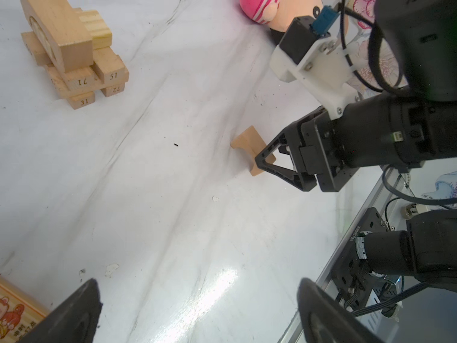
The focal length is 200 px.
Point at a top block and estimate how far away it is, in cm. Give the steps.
Position in the image: (62, 34)
Opposite edges: (40, 42), (79, 18)
Apparent size = √((79 - 40)² + (42 - 18)²) = 46 px
True size ≈ 4.0 cm
Depth = focal length · true size / apparent size = 200 · 4.0 / 46 = 17.4 cm
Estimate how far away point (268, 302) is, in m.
0.254
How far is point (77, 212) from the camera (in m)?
0.195
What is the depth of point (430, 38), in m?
0.100
